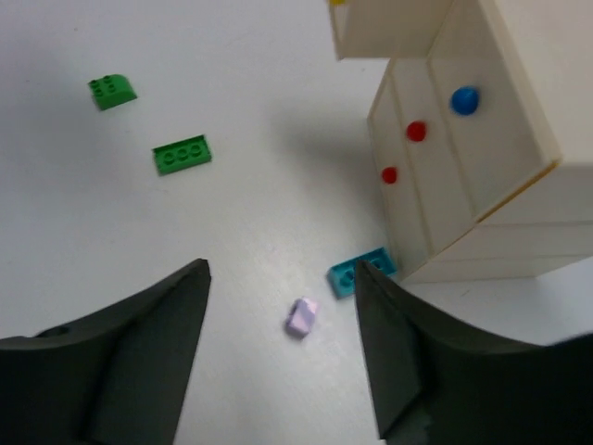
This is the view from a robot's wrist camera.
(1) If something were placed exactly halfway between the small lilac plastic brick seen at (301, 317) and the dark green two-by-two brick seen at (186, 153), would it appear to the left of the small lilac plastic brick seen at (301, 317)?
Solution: yes
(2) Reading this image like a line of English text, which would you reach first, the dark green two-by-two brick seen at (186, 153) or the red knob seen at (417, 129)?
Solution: the dark green two-by-two brick
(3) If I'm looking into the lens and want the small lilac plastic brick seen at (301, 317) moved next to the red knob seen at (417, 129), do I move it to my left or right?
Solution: left
